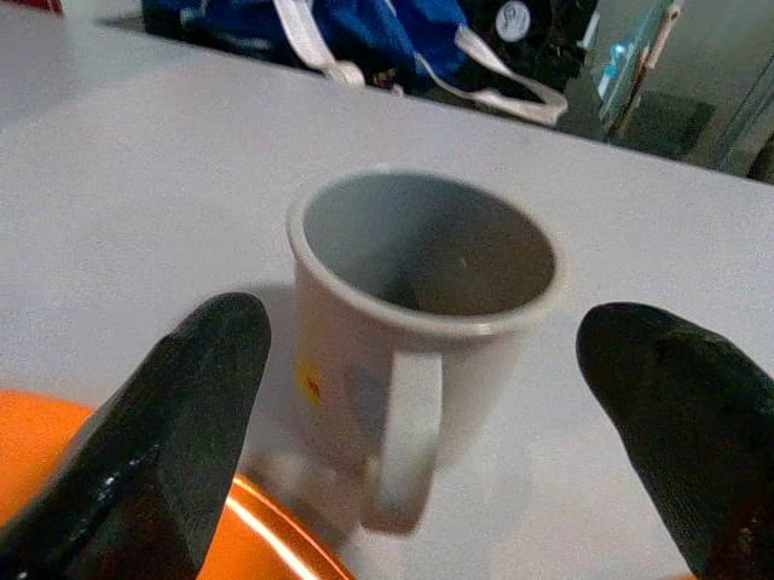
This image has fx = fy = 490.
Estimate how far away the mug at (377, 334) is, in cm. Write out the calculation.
Actual size ~ 10.4 cm
Endpoints: (317, 443), (463, 183)
Apparent size = sqrt((463 - 317)**2 + (443 - 183)**2) = 298 px
Distance = focal length * actual size / apparent size = 490 * 10.4 / 298 = 17.1 cm
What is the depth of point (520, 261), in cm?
16.3
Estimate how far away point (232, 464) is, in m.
0.083
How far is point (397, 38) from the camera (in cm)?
55.4
